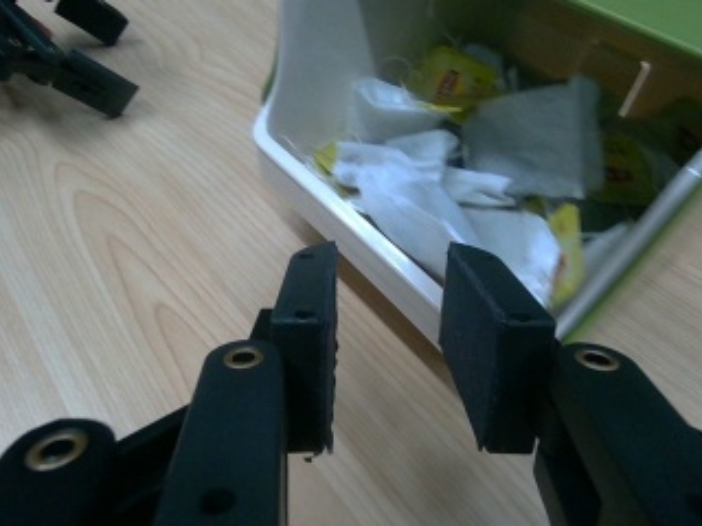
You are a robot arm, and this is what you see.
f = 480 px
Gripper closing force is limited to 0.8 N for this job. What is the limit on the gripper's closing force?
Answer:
0.8 N
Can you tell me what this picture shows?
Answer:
A black robotic gripper is open in front of a white and green box holding tea bags with yellow tags, with part of another black device at the upper left.
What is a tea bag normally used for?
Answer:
It is steeped in hot water to make tea.
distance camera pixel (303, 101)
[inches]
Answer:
About 7.5 inches.
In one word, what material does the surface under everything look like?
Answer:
Wood
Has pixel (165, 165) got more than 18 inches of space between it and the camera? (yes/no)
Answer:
no
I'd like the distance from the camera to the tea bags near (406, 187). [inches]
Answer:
Close to 6.2 inches.
